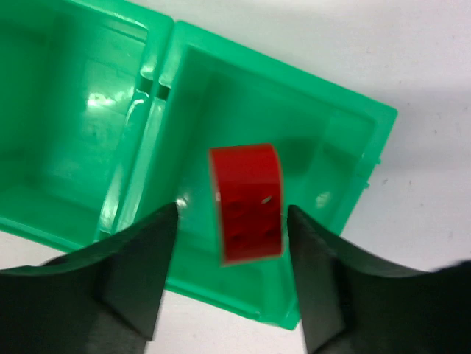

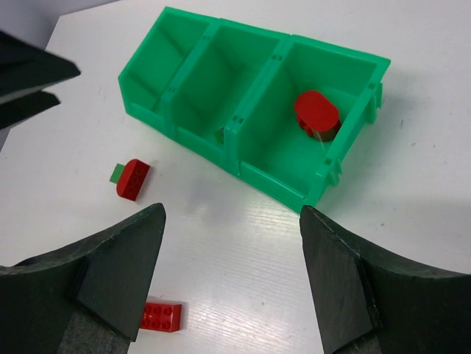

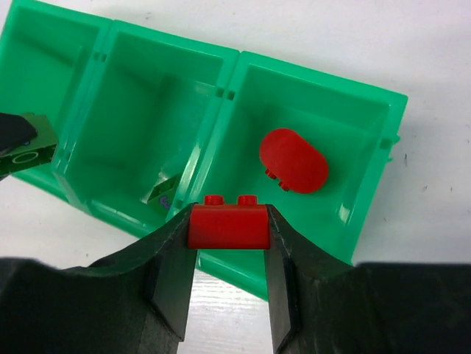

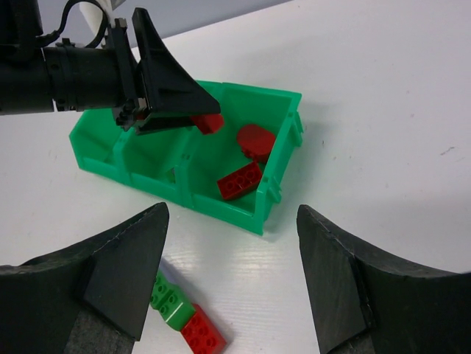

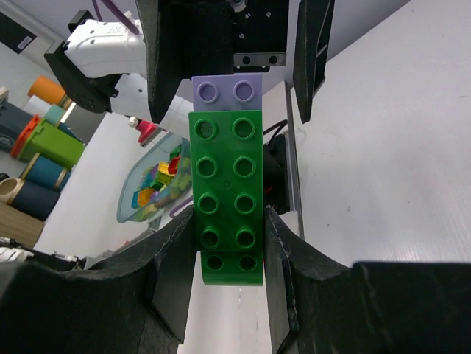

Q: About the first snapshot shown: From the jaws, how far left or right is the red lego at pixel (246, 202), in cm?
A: right 0.8
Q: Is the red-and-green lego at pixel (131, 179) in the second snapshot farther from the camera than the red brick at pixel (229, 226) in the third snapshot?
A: Yes
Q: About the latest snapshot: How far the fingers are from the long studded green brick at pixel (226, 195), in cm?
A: 2.5
